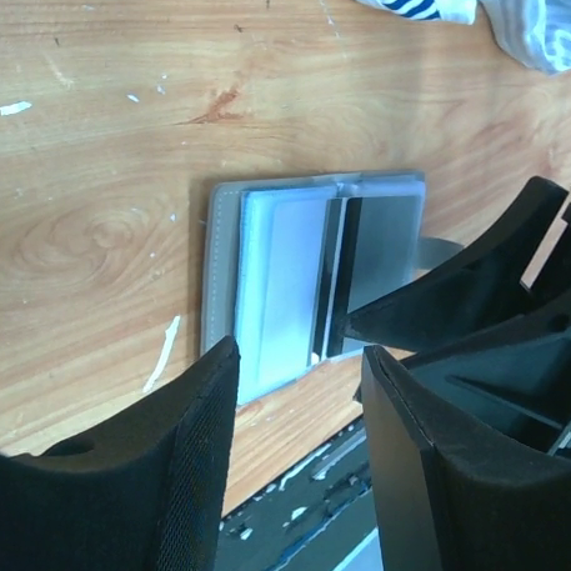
The striped cloth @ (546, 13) on the left side of the tool? Write 1 for yes and 0 for no.
Answer:
0
How far past the fingertips, in the pointing direction, is the striped cloth? (in mm) Tell me briefly.
Answer:
250 mm along the approach axis.
